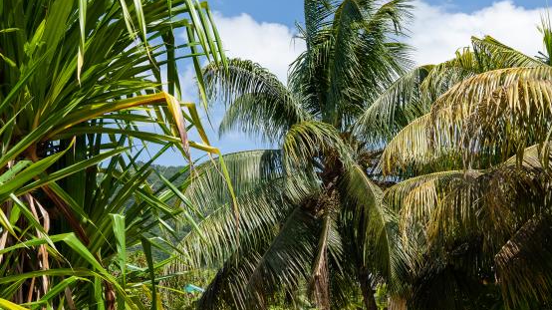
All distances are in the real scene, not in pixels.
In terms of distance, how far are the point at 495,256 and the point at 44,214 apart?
8.02m

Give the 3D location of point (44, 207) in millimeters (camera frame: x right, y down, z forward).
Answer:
(-1005, 233, 2933)

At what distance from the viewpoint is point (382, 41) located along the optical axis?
16.7 metres

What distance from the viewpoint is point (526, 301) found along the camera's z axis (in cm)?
1118

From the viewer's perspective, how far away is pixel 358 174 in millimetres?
13919

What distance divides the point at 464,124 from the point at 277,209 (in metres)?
8.89

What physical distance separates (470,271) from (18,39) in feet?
38.8

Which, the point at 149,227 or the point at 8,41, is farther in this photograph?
the point at 149,227

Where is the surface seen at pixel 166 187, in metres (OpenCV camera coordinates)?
(-0.51, 0.16, 3.11)

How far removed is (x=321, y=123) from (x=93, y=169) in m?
11.7

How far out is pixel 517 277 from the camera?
904 centimetres

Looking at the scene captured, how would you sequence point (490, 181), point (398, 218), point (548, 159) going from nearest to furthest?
point (548, 159)
point (490, 181)
point (398, 218)

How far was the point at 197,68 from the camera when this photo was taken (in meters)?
2.85

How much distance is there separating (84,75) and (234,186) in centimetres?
1232

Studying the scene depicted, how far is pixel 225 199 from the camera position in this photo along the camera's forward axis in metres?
14.7

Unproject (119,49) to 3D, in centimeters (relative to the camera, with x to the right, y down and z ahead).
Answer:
(-68, -46, 295)

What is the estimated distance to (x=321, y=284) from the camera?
44.6 ft

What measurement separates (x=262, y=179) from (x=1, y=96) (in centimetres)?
1275

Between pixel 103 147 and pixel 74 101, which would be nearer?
pixel 74 101

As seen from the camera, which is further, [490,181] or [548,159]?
[490,181]

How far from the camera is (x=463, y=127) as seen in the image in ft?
22.3

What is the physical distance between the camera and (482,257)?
12.5m

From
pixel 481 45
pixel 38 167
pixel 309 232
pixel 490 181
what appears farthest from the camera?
pixel 309 232
